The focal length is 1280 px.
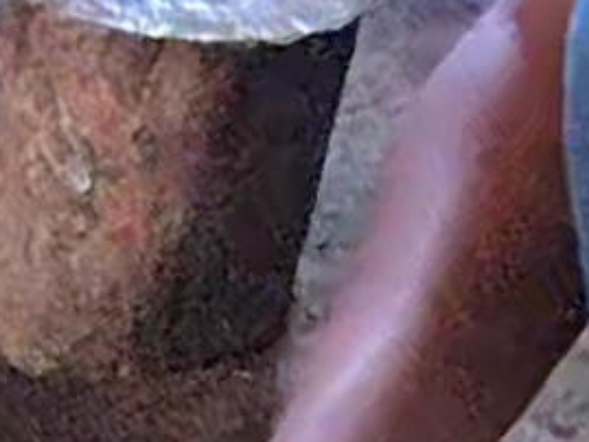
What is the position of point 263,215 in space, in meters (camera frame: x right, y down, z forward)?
(-0.017, -0.003, 0.687)

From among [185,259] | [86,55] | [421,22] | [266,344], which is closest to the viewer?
[86,55]

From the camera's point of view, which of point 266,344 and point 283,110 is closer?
point 283,110

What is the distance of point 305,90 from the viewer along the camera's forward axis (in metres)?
0.66

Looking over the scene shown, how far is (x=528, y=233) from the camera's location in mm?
378

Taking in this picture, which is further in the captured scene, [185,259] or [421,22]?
[421,22]

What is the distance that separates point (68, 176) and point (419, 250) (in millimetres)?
290

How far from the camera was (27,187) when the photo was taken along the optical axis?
64.2 cm

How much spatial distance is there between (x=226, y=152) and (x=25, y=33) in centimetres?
11.5

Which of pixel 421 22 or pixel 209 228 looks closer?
pixel 209 228

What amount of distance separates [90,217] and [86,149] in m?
0.04

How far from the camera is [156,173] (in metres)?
0.62

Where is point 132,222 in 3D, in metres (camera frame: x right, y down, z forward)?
(-0.081, 0.001, 0.632)

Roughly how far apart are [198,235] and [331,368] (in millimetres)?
315

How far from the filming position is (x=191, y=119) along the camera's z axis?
0.61m

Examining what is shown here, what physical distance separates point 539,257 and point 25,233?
344 mm

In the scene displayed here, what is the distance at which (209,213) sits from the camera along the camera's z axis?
0.65 m

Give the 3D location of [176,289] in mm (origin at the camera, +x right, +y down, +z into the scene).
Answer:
(-62, 36, 669)

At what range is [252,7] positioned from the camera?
649 mm

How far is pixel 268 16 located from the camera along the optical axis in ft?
2.10

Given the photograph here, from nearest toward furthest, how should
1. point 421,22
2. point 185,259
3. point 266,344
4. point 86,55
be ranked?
point 86,55, point 185,259, point 266,344, point 421,22

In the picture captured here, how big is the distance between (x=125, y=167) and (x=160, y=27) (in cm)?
7.1

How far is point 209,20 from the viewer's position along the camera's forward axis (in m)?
0.63
